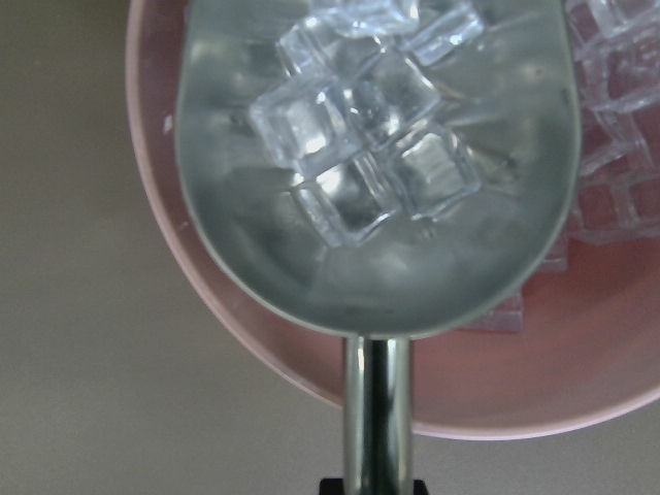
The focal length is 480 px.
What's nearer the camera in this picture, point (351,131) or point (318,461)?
Point (351,131).
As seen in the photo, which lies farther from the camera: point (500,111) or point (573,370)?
I'd go with point (573,370).
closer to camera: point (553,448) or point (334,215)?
That's point (334,215).
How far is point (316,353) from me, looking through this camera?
15.9 cm or so.
